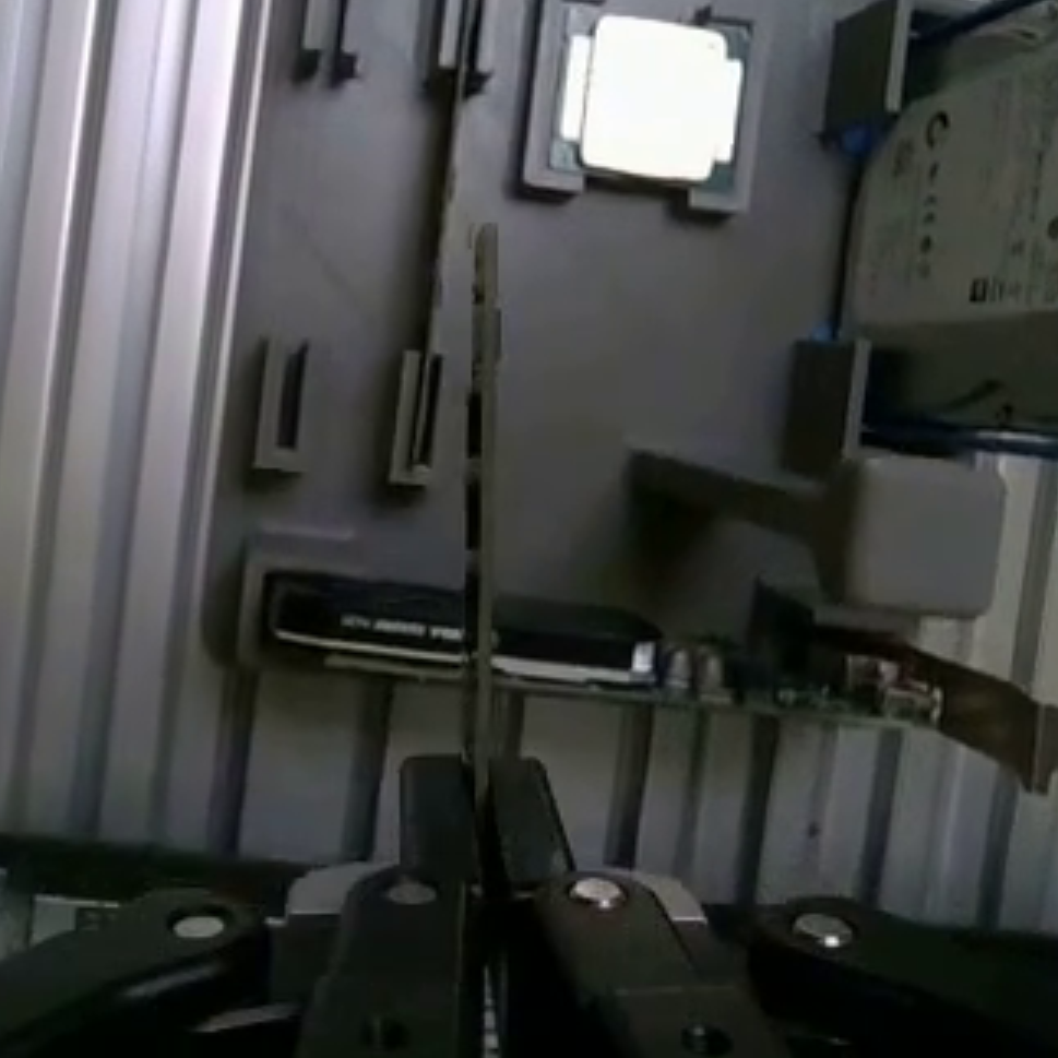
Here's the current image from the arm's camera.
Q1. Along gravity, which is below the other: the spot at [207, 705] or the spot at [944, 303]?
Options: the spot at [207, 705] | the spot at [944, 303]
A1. the spot at [207, 705]

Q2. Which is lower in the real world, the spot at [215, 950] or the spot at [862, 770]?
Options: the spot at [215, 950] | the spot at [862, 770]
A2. the spot at [862, 770]

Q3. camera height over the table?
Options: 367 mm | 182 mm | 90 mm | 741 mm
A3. 367 mm

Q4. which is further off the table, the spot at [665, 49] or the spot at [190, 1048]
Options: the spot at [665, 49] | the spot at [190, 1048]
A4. the spot at [190, 1048]

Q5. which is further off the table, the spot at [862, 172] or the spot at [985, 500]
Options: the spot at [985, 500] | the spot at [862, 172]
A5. the spot at [985, 500]

